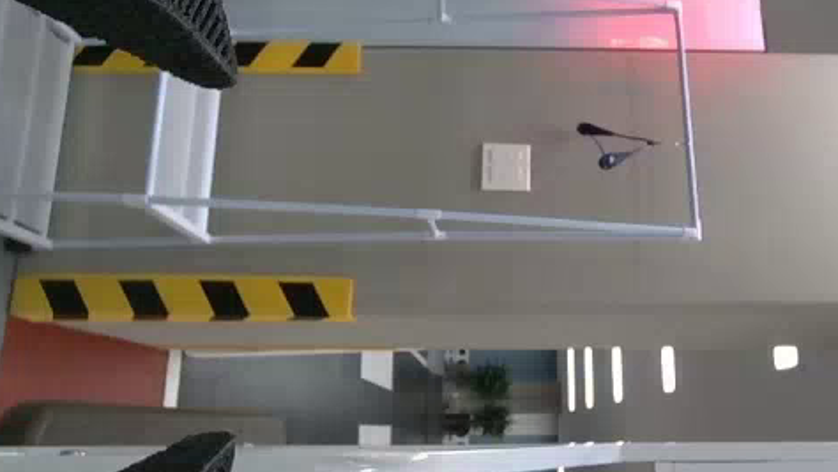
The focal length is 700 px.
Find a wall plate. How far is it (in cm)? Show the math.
Pixel: (508, 167)
Edge pixels: (481, 167), (531, 167)
Span in the image = 531 - 481 = 50 px
Actual span ≈ 12.2 cm
Distance = focal length × actual span / span in the image = 700 × 12.2 / 50 = 170.8 cm
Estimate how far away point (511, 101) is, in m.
1.772
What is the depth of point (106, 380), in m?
2.056
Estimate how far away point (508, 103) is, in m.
1.771
